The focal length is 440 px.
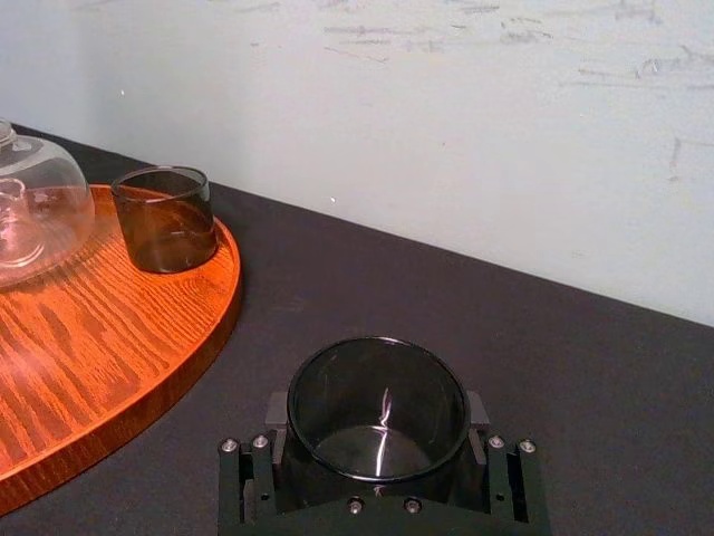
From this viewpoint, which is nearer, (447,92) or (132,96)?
(447,92)

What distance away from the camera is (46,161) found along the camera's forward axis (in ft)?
1.01

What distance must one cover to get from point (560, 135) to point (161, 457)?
313 millimetres

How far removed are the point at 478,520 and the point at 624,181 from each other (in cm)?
26.7

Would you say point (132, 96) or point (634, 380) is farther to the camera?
point (132, 96)

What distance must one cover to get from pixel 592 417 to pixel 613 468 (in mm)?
30

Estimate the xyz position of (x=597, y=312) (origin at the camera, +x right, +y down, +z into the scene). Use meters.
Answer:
(0.170, 0.027, 0.312)

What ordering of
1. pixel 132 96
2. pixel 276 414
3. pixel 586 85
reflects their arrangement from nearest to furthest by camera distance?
pixel 276 414, pixel 586 85, pixel 132 96

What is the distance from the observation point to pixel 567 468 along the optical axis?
205 millimetres

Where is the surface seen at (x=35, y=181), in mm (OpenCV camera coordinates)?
(-216, -62, 290)

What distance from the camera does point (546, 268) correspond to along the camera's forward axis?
35.3 centimetres

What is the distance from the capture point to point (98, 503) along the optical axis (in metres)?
0.18

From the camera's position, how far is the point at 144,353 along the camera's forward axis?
0.25 meters

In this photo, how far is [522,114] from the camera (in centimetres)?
31.2

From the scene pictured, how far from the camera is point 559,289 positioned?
1.095ft

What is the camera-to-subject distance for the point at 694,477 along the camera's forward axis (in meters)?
0.20

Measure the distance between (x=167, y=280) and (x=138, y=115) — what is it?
0.30 m
